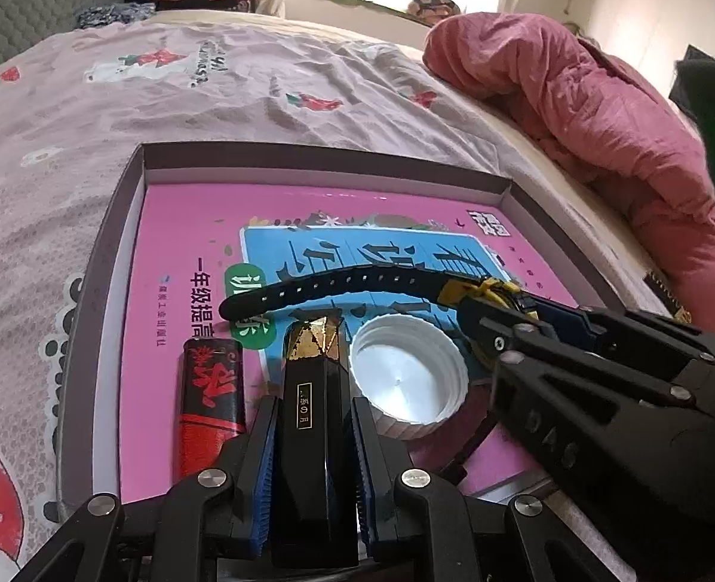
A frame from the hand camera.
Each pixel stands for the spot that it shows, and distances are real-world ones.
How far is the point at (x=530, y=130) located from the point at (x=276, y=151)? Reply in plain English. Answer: The 3D distance between the point at (x=530, y=130) and the point at (x=276, y=151) comes to 78.4 centimeters.
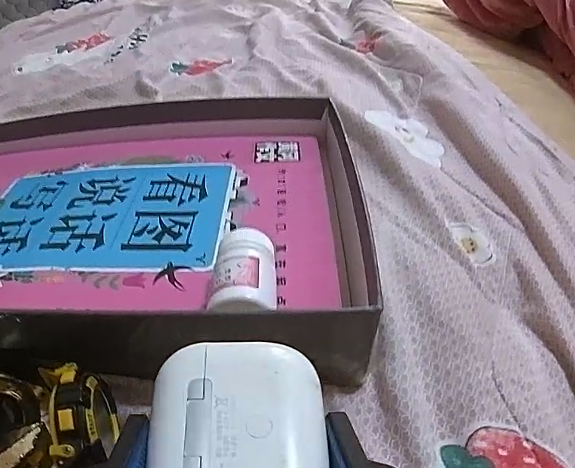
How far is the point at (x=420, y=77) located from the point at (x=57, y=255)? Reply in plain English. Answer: The 3D distance between the point at (x=420, y=77) and the point at (x=57, y=255) comes to 41.4 centimeters.
